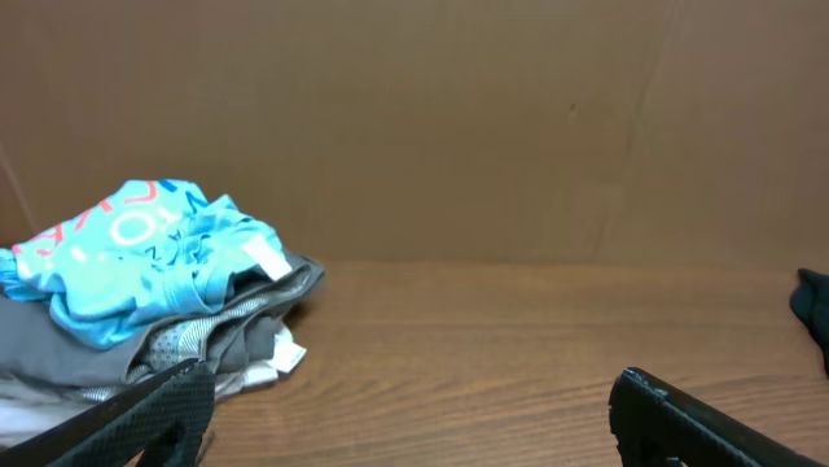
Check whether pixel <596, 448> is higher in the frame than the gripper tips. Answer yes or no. No.
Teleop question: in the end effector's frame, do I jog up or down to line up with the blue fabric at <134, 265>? Down.
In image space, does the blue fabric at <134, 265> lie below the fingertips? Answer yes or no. No.
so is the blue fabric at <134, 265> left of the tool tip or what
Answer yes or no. Yes.
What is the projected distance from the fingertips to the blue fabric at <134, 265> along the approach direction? Around 23.3 cm.
